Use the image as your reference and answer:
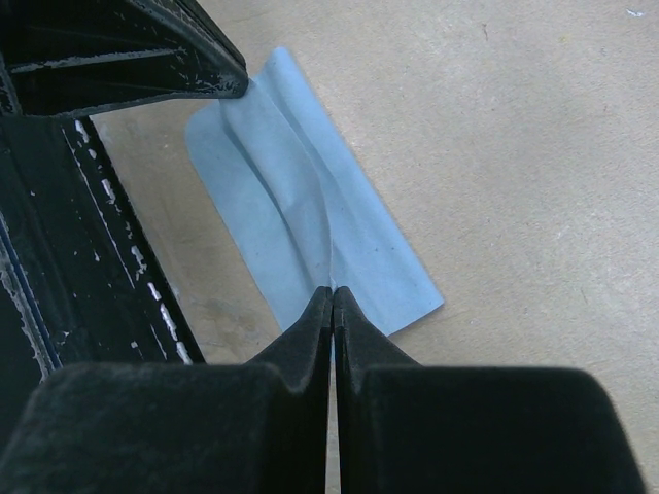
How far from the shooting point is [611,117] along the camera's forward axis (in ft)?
0.55

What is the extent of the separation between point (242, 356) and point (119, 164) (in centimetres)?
11.5

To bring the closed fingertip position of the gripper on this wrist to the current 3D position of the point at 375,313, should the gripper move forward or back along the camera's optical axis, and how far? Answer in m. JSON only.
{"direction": "forward", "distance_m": 0.025}

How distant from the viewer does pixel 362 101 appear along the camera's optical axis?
0.18 metres

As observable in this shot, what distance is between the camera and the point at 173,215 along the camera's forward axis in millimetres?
195

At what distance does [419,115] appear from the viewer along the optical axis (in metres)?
0.18

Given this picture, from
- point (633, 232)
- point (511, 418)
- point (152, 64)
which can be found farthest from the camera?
point (633, 232)

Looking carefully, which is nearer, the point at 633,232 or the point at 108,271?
the point at 633,232

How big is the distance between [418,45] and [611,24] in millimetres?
80

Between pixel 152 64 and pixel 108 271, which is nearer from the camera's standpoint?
pixel 152 64

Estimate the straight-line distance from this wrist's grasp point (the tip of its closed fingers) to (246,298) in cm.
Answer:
5.4

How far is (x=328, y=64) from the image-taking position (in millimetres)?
188

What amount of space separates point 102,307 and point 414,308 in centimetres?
14.7

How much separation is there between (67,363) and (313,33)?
0.648 ft

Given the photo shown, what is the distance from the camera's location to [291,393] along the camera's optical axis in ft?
0.14

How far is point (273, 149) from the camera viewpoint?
18.7 cm

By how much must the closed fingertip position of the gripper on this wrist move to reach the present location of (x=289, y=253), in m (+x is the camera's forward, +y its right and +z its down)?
(0.034, -0.020, -0.015)

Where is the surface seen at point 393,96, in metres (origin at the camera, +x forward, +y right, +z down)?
(0.182, 0.026, -0.071)

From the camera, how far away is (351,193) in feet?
0.59

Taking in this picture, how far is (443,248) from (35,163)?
0.21 metres

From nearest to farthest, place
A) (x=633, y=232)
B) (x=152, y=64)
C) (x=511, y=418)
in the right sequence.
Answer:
(x=511, y=418) < (x=152, y=64) < (x=633, y=232)

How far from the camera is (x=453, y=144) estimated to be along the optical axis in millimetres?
176

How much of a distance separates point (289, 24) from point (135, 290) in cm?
14.8

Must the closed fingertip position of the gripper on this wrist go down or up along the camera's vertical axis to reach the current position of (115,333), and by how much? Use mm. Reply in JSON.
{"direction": "down", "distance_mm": 23}

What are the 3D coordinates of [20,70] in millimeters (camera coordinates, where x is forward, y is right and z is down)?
(117, -92, -53)

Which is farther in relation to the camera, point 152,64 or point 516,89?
point 516,89

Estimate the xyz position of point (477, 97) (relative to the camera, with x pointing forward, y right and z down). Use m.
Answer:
(0.176, 0.062, -0.068)
